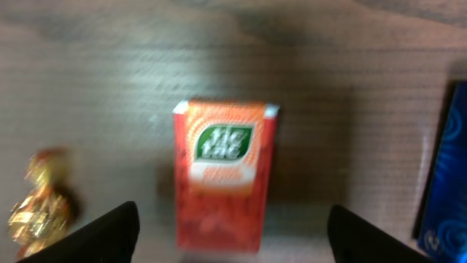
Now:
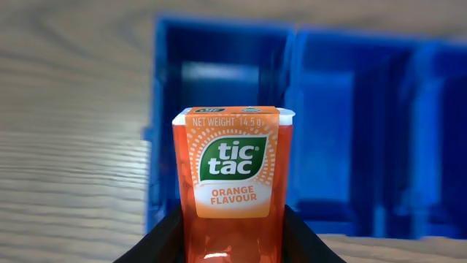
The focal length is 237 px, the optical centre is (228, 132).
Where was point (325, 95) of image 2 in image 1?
out of view
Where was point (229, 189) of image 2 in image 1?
moved
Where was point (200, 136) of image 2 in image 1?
moved
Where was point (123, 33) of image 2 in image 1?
out of view
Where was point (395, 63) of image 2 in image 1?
out of view
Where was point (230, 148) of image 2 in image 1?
moved
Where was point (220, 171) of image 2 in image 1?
moved
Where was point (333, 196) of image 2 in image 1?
out of view
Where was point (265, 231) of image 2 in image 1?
on the gripper
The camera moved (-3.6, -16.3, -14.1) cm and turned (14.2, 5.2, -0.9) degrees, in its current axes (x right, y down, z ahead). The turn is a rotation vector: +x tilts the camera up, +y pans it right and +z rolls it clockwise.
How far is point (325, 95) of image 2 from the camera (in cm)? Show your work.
Same point in image 1: out of view, so can't triangulate
Depth by eye ≈ 25.0 cm
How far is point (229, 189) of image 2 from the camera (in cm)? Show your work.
Same point in image 1: it moved, so can't triangulate
Depth by eye ≈ 7.1 cm
